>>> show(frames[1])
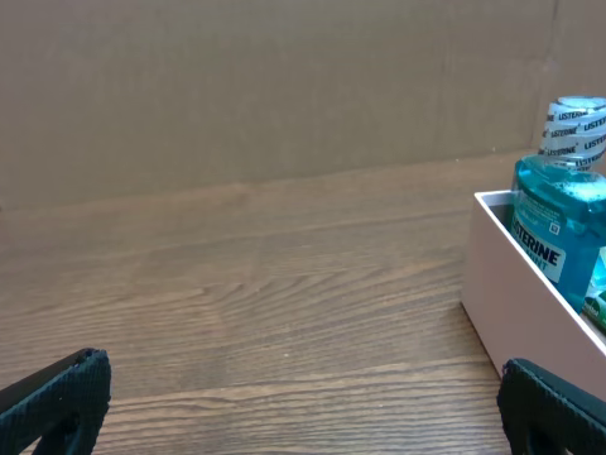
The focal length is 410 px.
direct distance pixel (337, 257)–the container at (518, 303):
20.6 centimeters
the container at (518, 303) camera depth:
24.0 centimeters
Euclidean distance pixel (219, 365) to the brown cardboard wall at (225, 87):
37.0 centimeters
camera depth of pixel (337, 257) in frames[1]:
42.4 centimeters
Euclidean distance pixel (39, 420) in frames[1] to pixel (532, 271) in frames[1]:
22.6 centimeters
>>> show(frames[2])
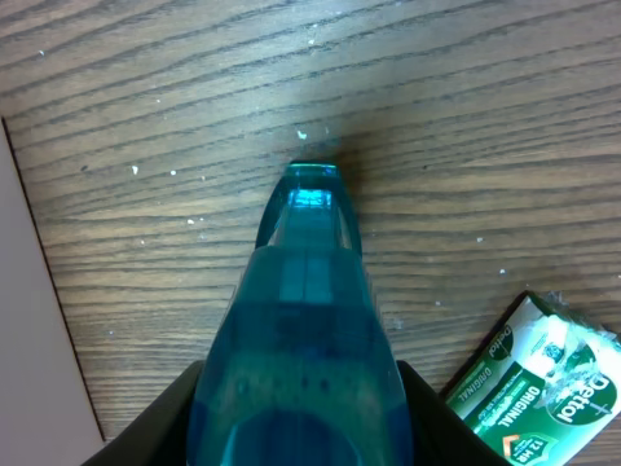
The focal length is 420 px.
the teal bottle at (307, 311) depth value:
7.5 centimeters
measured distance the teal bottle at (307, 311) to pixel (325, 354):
0.9 centimeters
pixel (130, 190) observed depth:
18.7 centimeters
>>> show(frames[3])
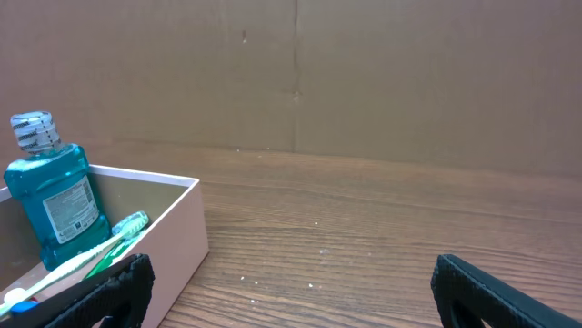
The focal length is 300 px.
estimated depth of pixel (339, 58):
53.8 centimeters
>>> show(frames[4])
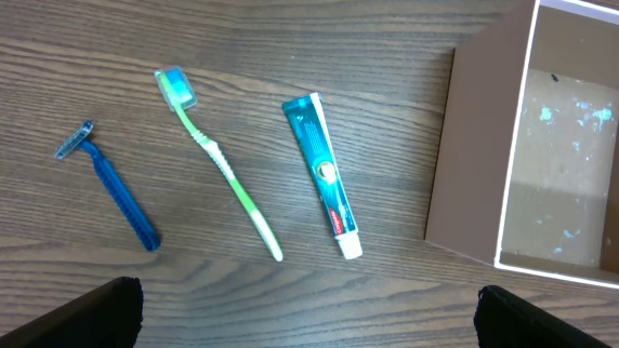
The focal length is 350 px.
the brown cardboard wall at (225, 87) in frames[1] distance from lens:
54.1 centimeters
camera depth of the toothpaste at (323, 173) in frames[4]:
29.5 centimeters
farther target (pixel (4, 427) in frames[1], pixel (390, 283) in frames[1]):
pixel (390, 283) in frames[1]
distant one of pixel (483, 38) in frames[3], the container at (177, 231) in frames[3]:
pixel (483, 38) in frames[3]
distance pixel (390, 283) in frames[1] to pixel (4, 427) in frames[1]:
34.1 centimeters
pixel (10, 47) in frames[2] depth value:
16.9 centimeters
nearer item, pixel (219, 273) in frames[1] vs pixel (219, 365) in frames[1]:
pixel (219, 365) in frames[1]
